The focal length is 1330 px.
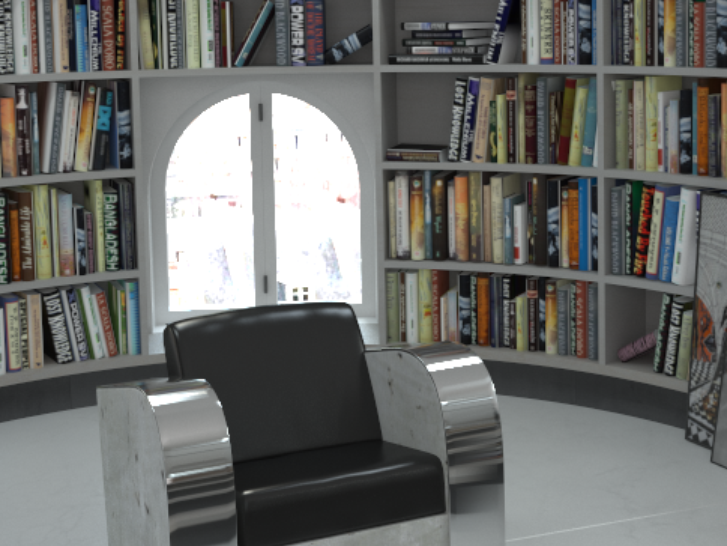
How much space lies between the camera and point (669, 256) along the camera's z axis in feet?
15.5

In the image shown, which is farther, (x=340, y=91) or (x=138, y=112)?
(x=340, y=91)

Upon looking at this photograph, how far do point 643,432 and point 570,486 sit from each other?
60 centimetres

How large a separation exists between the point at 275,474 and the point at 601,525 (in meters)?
1.19

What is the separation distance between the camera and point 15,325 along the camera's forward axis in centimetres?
510

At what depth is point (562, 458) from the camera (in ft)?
14.8

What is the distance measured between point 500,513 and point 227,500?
0.69 m

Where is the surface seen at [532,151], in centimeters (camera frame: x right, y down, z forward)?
(64, -46, 503)

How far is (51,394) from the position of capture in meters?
5.19

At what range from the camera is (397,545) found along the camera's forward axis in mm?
3184

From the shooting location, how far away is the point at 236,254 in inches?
1209

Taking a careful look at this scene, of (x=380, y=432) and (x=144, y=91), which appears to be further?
(x=144, y=91)

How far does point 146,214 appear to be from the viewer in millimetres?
5556

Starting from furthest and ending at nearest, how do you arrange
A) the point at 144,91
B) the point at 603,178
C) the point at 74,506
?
the point at 144,91 → the point at 603,178 → the point at 74,506

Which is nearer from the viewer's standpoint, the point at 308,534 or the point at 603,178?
the point at 308,534

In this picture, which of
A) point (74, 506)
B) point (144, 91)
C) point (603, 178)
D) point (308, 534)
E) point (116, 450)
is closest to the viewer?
point (308, 534)

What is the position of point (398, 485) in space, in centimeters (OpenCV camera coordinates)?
(8, 49, 318)

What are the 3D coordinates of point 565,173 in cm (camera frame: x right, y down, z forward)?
(75, -37, 492)

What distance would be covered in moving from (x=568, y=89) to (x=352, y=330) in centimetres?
171

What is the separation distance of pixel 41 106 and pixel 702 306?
2581 mm

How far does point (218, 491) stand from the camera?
2.98 meters

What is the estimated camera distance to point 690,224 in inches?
182

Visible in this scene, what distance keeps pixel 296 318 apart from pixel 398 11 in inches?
84.7
